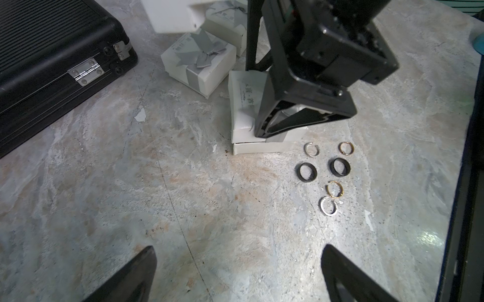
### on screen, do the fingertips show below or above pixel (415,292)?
above

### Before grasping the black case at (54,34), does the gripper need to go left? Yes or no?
yes

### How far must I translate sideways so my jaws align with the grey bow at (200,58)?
5.0 cm left

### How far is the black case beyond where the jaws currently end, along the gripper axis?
17.4 cm

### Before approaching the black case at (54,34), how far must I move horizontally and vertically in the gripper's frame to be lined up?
21.5 cm left, 11.6 cm up

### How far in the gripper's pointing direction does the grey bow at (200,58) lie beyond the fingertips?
18.8 cm

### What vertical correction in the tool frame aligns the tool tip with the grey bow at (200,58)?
9.3 cm up

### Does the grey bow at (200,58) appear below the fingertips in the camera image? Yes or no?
no

